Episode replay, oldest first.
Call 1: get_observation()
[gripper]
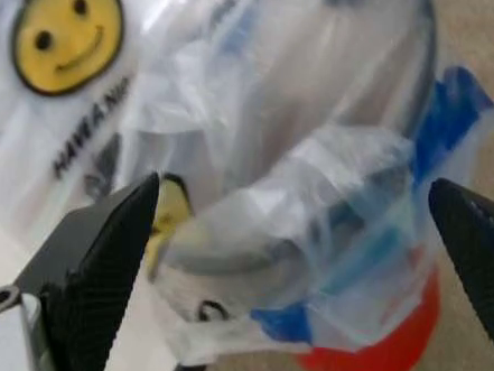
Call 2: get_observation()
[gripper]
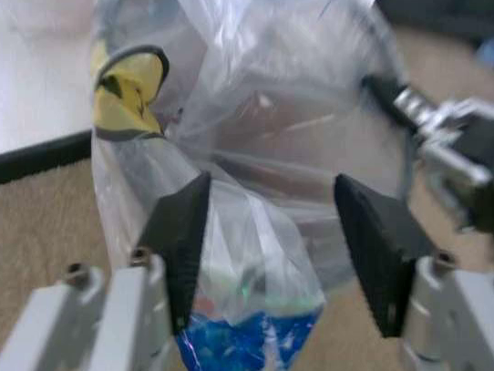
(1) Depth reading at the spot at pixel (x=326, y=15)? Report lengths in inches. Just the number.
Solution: 10.3
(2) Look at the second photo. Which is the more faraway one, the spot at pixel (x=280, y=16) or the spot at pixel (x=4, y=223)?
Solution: spot at pixel (x=4, y=223)
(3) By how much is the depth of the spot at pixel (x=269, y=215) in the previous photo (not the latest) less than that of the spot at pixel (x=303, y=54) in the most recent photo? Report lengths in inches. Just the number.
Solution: 2.8
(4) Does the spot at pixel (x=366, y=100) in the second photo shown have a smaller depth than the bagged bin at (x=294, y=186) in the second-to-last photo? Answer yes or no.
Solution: No
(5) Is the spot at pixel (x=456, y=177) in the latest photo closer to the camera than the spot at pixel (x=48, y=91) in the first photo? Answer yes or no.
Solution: Yes
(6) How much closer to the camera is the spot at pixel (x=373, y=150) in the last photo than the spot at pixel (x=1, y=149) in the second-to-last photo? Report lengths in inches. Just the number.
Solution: 4.8
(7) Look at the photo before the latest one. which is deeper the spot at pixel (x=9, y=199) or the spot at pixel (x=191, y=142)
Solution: spot at pixel (x=9, y=199)
